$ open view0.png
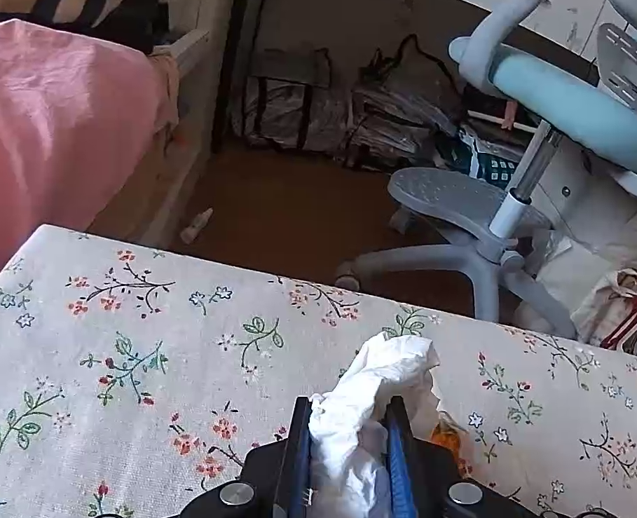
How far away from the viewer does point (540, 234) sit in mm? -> Roughly 812 mm
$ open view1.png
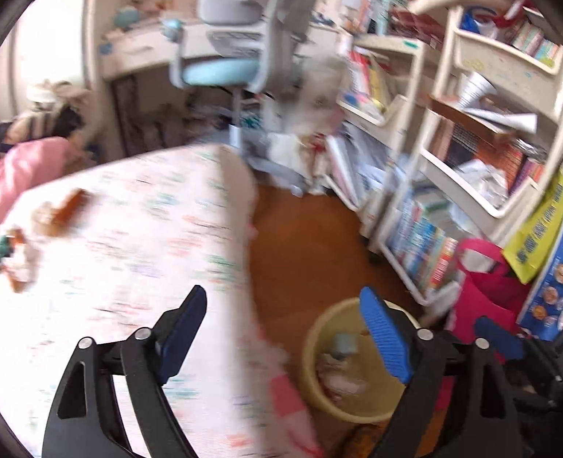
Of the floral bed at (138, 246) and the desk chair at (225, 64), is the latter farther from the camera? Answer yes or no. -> Yes
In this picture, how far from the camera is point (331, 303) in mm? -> Roughly 632 mm
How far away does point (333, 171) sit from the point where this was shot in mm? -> Roughly 822 mm
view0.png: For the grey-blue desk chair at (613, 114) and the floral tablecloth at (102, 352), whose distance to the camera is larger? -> The grey-blue desk chair
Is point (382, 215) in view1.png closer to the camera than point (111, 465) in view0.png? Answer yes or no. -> No
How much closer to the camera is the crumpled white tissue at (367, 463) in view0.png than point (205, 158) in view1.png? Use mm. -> 218 mm
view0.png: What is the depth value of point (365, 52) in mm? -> Roughly 1336 mm
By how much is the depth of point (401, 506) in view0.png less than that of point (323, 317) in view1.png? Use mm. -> 259 mm
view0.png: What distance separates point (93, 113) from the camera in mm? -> Roughly 324 mm
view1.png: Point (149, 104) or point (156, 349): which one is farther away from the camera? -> Point (149, 104)
